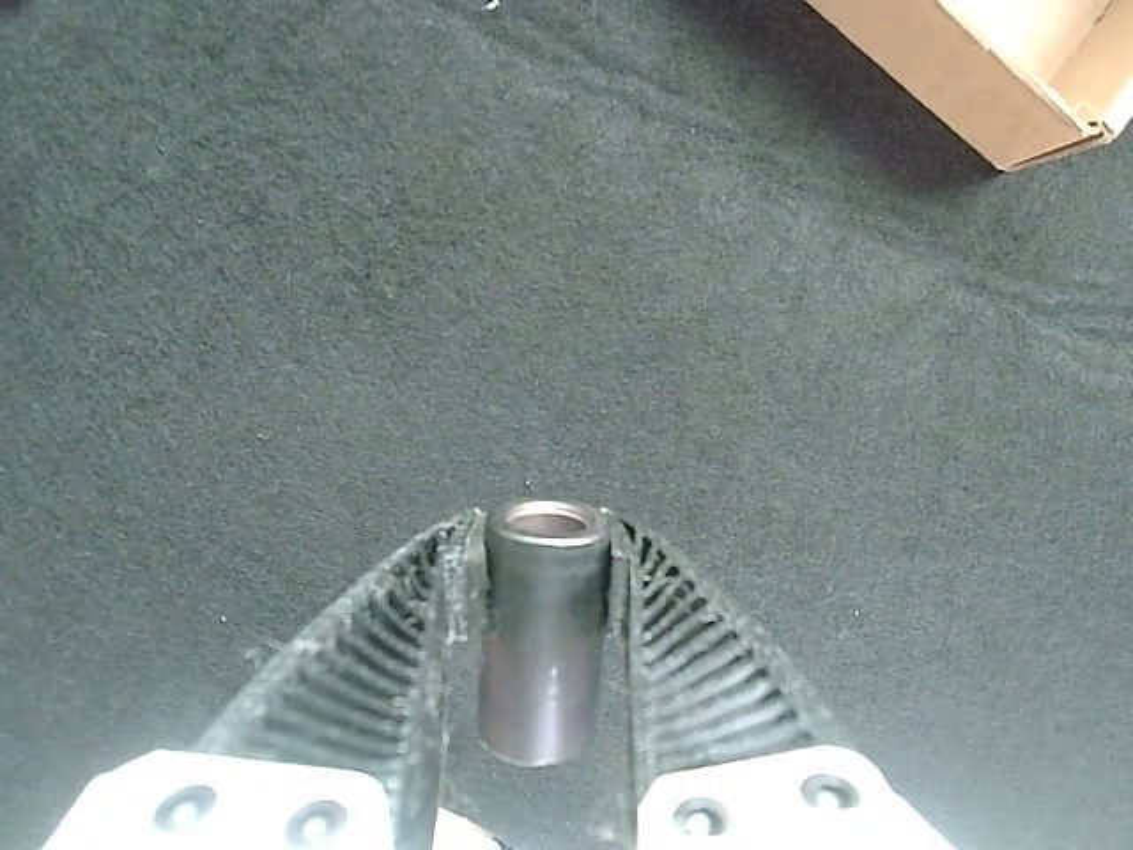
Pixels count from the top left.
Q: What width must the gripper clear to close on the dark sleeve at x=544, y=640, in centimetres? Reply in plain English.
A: The dark sleeve at x=544, y=640 is approximately 1.9 centimetres in width.
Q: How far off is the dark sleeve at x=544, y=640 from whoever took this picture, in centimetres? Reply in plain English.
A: The estimated depth of the dark sleeve at x=544, y=640 from the camera is 12.7 centimetres.
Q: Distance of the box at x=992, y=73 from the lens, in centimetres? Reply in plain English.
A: The z-distance from the camera to the box at x=992, y=73 is 21.4 centimetres.
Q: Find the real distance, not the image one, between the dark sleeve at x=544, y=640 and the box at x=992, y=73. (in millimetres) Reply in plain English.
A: distance from the dark sleeve at x=544, y=640 to the box at x=992, y=73 is roughly 193 millimetres
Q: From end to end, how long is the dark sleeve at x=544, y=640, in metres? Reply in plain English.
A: Taking its longest dimension, the dark sleeve at x=544, y=640 measures about 0.043 metres.
